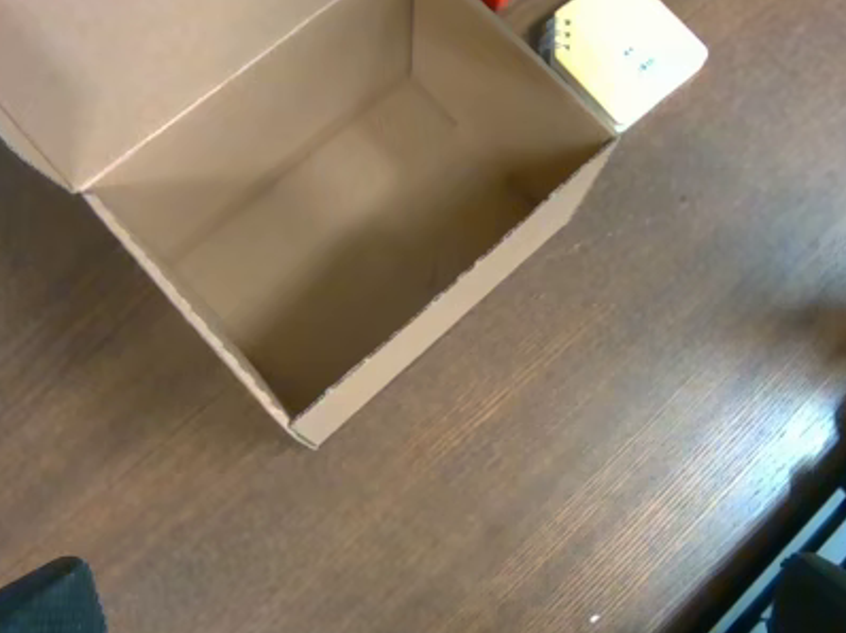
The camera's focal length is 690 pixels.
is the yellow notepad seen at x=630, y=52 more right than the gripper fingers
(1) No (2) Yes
(2)
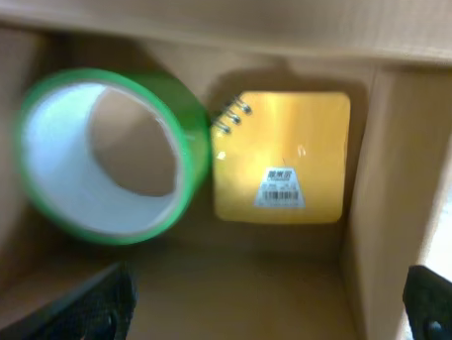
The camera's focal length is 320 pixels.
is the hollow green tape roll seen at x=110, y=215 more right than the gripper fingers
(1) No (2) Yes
(1)
